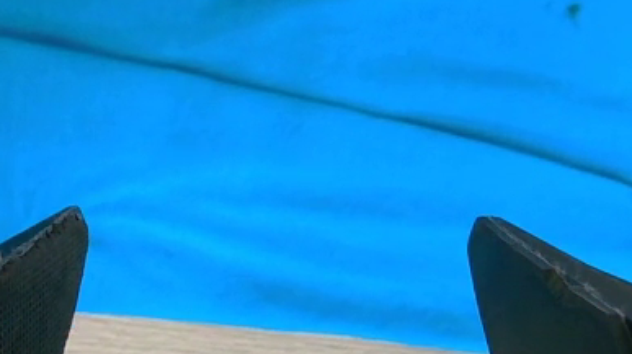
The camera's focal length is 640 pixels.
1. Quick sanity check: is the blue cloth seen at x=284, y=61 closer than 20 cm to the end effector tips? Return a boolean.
true
